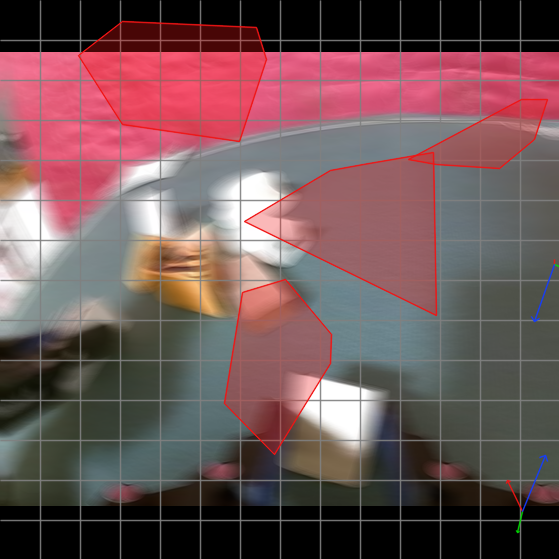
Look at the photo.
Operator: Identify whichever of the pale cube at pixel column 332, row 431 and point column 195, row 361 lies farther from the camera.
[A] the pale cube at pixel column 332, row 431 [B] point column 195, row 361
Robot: B
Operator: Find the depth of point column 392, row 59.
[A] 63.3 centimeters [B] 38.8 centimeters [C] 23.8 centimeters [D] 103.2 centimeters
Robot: B
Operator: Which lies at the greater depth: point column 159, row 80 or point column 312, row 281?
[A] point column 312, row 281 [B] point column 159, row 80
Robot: B
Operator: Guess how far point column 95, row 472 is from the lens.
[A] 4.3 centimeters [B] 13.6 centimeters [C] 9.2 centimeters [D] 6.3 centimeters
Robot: B
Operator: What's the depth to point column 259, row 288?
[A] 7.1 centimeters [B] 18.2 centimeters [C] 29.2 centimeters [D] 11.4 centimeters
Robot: B
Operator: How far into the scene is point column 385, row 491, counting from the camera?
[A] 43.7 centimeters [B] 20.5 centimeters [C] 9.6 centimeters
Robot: C
